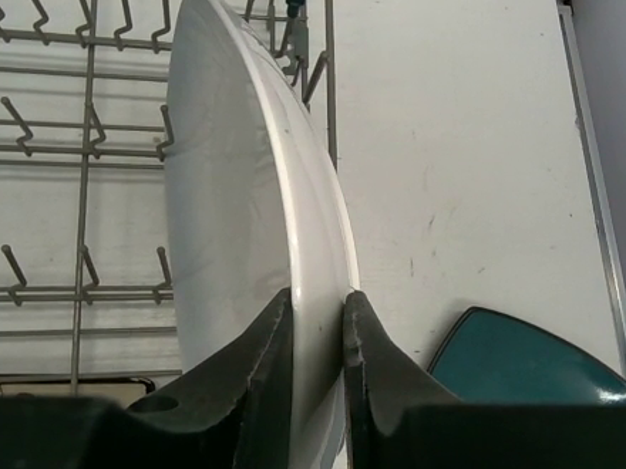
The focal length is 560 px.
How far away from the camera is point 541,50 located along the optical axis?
53.6 centimetres

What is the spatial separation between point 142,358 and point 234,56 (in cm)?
27.2

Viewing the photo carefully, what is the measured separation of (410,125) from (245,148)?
1.035 ft

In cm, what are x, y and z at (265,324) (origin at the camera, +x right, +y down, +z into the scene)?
(-1.0, 1.8, 11.4)

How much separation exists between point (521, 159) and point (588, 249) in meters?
0.10

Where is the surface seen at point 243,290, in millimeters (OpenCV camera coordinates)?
(-26, 22, 217)

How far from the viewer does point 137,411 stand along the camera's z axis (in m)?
0.07

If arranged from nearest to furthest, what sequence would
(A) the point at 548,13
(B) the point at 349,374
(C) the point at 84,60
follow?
1. (B) the point at 349,374
2. (C) the point at 84,60
3. (A) the point at 548,13

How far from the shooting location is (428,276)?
1.521 ft

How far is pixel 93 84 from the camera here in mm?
435

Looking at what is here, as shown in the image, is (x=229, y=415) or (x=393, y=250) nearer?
(x=229, y=415)

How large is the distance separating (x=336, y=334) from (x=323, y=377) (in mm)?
12

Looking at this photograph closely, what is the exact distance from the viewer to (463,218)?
0.48 m

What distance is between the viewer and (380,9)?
0.51 meters

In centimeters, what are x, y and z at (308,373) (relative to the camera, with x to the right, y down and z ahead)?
(-0.1, 3.3, 13.3)

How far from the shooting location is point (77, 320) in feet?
1.29

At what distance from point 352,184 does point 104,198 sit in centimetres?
19.4

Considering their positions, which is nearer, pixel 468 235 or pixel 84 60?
pixel 84 60

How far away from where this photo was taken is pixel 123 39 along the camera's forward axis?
0.45 metres

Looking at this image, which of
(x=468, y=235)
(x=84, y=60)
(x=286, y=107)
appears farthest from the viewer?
(x=468, y=235)

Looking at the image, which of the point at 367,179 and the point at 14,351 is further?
the point at 367,179

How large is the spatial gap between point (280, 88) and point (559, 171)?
0.42 meters

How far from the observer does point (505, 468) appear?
3.1 cm
